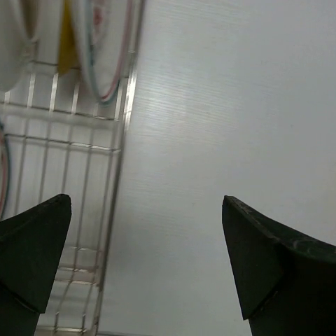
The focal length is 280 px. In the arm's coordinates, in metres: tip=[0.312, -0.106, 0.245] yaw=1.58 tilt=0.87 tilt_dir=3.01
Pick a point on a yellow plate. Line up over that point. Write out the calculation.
Yellow plate: at (66, 35)
Where the gripper would land: (126, 177)
Gap right in the picture ≈ -0.055 m
Gap up in the picture ≈ 0.124 m
Picture right, in the arm's axes = (cos(yaw), sin(yaw)) = (cos(1.58), sin(1.58)) = (-0.009, 1.000)
Picture up, in the arm's axes = (-sin(yaw), cos(yaw)) = (-1.000, -0.009)
Move = gap right × picture right + gap up × picture up = -0.055 × (-0.009, 1.000) + 0.124 × (-1.000, -0.009) = (-0.124, -0.056) m
Target = tip + move = (0.312, -0.106) + (-0.124, -0.056) = (0.188, -0.162) m
Length of the move = √((-0.124)² + (-0.056)²) = 0.136 m
Already lined up (within 0.02 m)? 0.136 ≥ 0.02, so no
